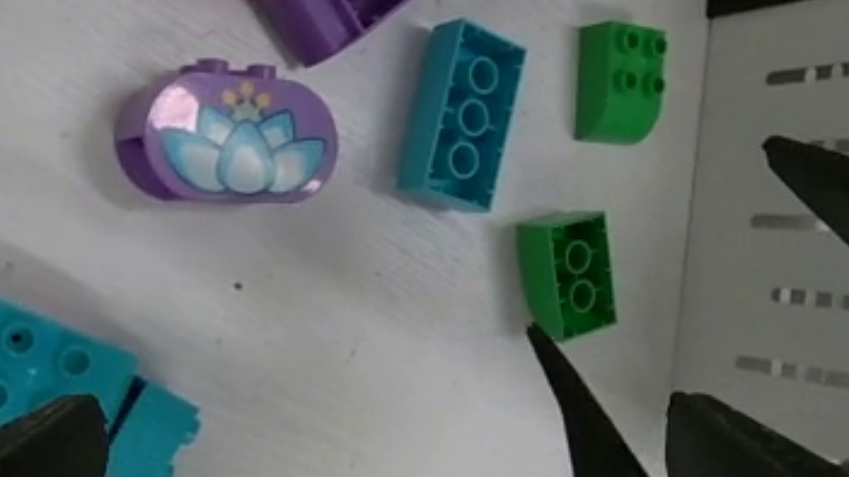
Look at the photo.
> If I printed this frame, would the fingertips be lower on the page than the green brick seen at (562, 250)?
yes
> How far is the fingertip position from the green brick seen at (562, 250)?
about 23.9 centimetres
